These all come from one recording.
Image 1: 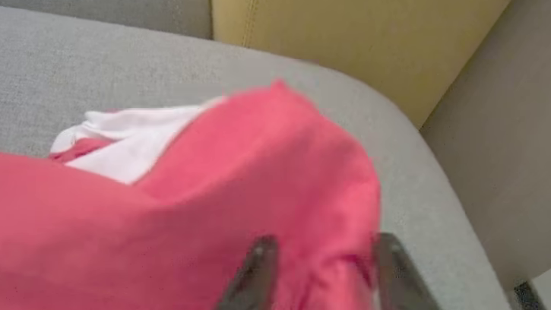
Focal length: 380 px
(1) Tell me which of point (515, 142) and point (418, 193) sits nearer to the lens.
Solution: Point (418, 193)
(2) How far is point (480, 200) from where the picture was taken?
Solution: 0.466 metres
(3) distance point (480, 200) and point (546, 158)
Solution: 0.101 metres
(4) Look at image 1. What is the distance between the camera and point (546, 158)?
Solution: 0.387 metres
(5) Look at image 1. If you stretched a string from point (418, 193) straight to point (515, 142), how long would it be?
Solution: 0.249 metres
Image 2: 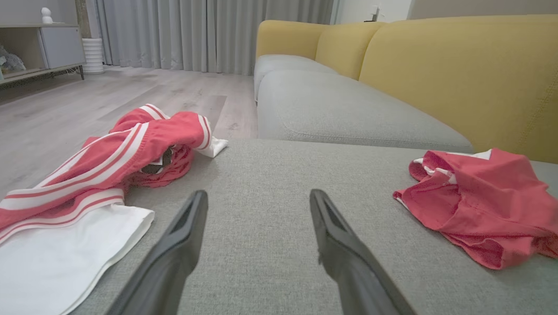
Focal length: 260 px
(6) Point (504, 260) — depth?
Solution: 0.220 metres
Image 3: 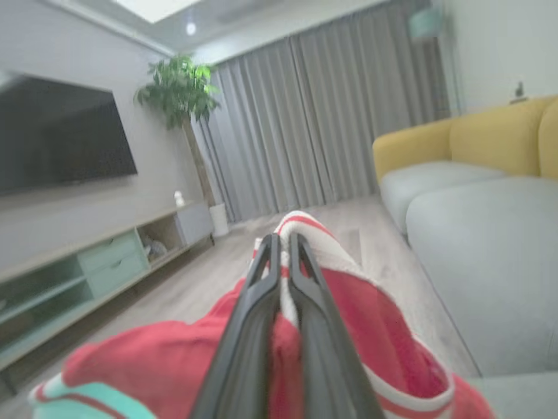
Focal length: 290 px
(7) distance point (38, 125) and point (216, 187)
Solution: 2.333 metres
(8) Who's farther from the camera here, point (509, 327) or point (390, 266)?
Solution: Point (390, 266)
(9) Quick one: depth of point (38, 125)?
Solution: 1.791 metres
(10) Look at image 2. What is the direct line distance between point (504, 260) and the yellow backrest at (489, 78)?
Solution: 0.757 metres
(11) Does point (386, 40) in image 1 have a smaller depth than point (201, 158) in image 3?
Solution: Yes
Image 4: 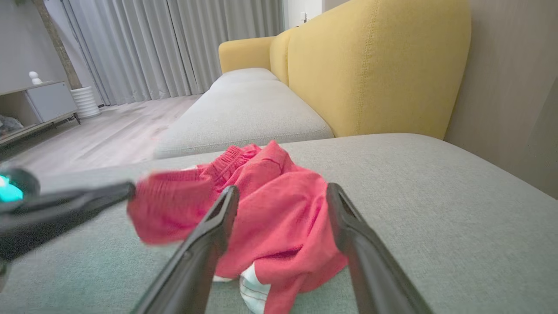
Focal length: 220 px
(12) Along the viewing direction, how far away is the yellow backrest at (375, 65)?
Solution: 0.515 metres
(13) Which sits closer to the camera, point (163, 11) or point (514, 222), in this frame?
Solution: Point (514, 222)
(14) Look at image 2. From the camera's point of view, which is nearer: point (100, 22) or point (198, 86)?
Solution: Point (198, 86)
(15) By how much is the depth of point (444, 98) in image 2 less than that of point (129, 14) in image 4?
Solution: 1.950 metres
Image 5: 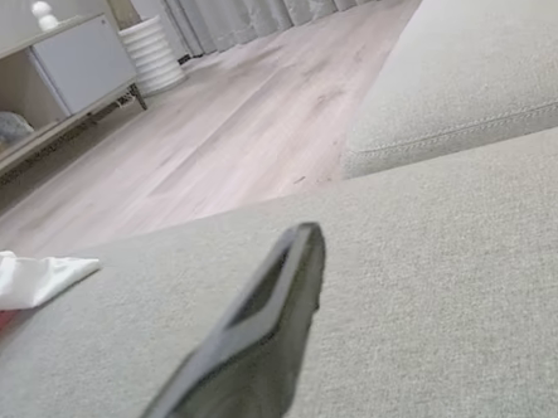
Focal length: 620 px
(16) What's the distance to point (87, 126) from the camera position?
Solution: 3.549 metres
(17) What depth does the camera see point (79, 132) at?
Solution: 3.498 metres
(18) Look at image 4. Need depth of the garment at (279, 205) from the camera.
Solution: 0.205 metres
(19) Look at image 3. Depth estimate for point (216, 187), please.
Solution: 4.021 metres
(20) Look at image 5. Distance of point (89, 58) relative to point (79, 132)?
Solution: 0.538 metres
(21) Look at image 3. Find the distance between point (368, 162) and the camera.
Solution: 3.472 metres
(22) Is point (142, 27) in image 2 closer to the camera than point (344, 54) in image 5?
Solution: No
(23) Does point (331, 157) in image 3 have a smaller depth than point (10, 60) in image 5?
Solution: No
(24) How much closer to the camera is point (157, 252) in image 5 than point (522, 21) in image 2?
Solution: 0.207 metres
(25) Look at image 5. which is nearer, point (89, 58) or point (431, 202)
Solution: Point (431, 202)
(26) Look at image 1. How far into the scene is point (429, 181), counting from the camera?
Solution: 0.276 metres
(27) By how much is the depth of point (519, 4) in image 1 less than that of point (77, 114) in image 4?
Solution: 2.147 metres
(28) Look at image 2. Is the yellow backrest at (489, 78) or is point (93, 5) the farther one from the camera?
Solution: Point (93, 5)
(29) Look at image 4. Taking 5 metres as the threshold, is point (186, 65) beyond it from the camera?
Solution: No
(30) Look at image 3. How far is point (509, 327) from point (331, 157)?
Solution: 3.217 metres
